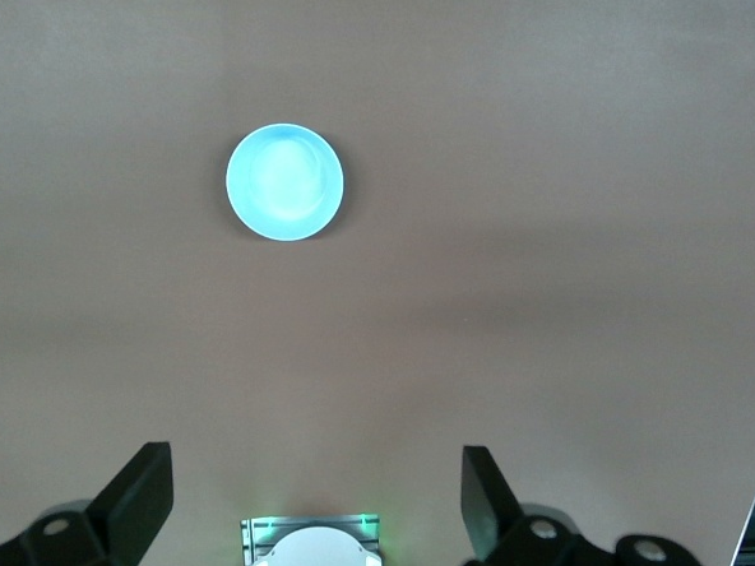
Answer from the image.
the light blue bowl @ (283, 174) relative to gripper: 6.3 cm left, then 12.9 cm up, then 39.9 cm forward.
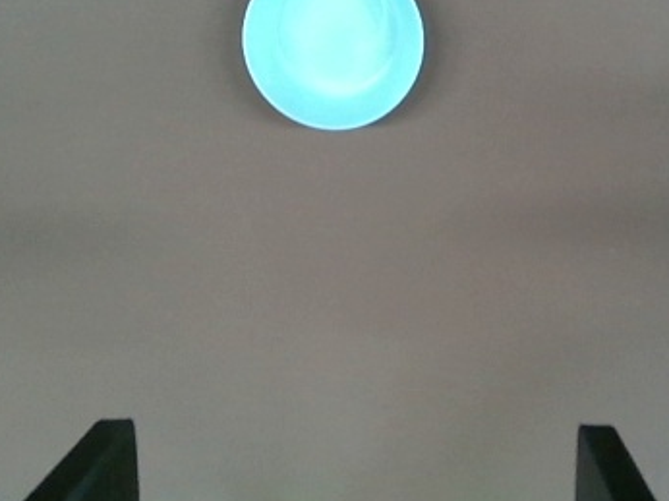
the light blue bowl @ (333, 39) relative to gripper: 4.2 cm left, then 10.8 cm up, then 38.7 cm forward.
